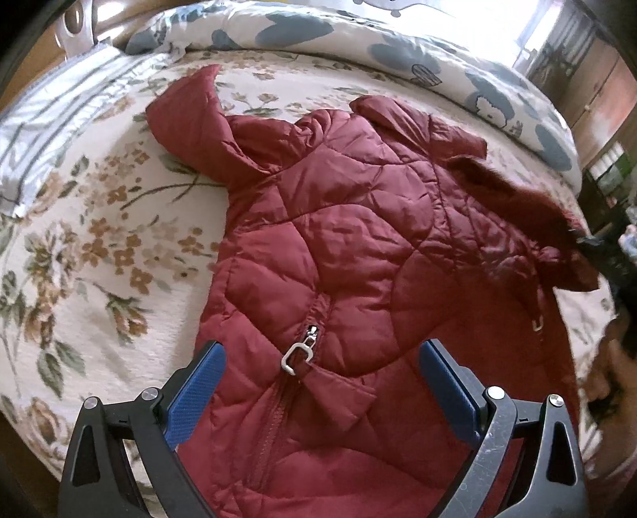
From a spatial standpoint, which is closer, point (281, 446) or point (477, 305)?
point (281, 446)

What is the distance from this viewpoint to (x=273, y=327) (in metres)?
0.189

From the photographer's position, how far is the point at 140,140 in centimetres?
32.0

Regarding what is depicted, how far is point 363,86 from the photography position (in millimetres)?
592

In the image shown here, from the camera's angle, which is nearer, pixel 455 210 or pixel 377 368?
pixel 377 368

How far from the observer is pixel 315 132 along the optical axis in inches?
11.50

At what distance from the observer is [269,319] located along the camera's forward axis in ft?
0.624

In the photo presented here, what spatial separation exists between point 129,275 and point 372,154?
338 millimetres

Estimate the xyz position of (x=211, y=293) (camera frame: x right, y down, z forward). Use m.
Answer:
(-0.088, 0.028, 0.190)

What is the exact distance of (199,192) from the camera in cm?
28.8

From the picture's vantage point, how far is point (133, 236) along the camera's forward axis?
9.49 inches

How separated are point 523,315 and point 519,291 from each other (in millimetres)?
36

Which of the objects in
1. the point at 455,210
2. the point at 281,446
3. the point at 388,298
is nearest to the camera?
the point at 281,446

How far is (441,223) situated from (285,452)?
0.986 ft

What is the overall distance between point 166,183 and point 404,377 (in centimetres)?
36.4

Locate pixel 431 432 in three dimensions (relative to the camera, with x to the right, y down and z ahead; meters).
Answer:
(0.095, 0.143, 0.154)

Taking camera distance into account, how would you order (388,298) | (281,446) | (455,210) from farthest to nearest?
(455,210) > (388,298) > (281,446)

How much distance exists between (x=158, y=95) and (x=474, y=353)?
0.805 meters

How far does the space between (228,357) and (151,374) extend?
0.337 feet

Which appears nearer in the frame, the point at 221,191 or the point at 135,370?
the point at 135,370

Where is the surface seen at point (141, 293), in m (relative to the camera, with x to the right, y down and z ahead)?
(-0.189, 0.034, 0.214)

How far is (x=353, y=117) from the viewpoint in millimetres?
349

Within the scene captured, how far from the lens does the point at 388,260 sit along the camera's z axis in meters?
0.239
